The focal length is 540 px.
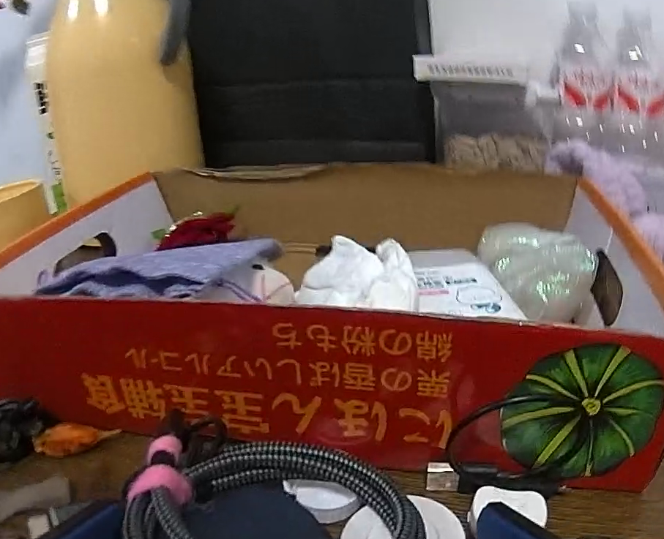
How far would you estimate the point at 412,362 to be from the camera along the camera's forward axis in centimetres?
17.5

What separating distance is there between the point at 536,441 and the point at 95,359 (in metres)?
0.17

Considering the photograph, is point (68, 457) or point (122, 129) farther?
point (122, 129)

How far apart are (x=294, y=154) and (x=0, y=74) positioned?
59.3 centimetres

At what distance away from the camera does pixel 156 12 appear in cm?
43.3

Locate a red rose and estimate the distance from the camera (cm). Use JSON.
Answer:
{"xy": [199, 230], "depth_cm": 37.9}

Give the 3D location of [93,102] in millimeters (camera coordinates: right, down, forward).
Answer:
(-203, -155, 431)

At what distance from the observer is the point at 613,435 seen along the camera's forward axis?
0.552 ft

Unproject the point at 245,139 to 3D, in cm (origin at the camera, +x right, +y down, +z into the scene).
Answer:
(-9.1, -14.4, 57.7)

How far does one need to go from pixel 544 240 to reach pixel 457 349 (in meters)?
0.13

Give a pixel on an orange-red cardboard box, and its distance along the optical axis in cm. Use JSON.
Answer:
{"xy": [323, 377], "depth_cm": 18.5}

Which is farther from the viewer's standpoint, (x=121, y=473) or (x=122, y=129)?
(x=122, y=129)

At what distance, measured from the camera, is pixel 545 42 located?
21.57 inches

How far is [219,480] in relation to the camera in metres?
0.16

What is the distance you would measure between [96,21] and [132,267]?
319 millimetres

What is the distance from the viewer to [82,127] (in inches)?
17.33

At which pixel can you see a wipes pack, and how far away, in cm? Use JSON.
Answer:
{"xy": [455, 289], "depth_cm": 24.5}

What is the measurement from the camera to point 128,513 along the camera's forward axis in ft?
0.41

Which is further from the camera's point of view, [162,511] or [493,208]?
[493,208]

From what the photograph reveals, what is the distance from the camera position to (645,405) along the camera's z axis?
0.528 ft

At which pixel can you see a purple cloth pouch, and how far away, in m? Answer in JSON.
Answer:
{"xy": [170, 274], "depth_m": 0.218}
